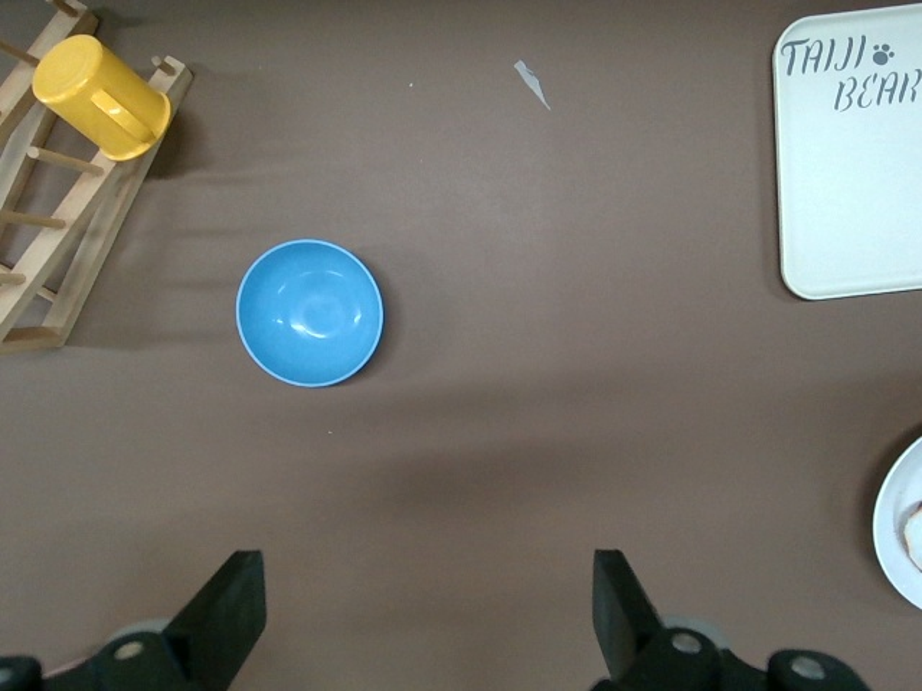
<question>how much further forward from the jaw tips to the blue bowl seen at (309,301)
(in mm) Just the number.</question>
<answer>383</answer>
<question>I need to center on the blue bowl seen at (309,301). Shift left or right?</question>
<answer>left</answer>
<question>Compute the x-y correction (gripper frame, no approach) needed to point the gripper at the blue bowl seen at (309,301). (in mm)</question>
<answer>left: 142 / up: 78</answer>
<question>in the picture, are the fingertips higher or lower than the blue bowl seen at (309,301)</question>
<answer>lower</answer>
